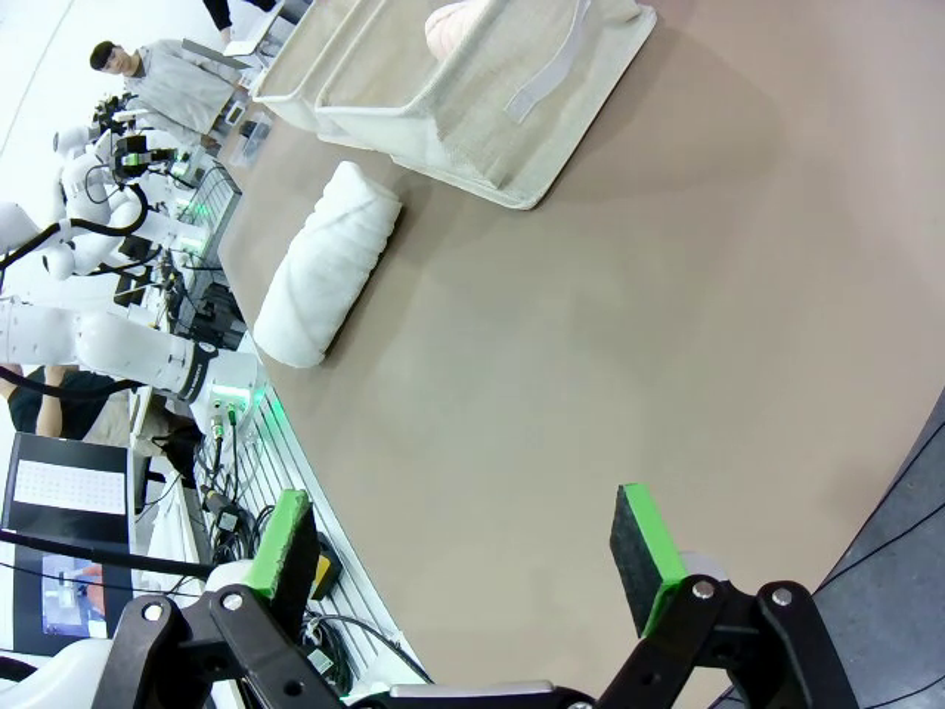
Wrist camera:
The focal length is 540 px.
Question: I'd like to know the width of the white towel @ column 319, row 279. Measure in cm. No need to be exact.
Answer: 8cm.

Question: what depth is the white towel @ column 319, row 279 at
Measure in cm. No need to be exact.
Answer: 52cm.

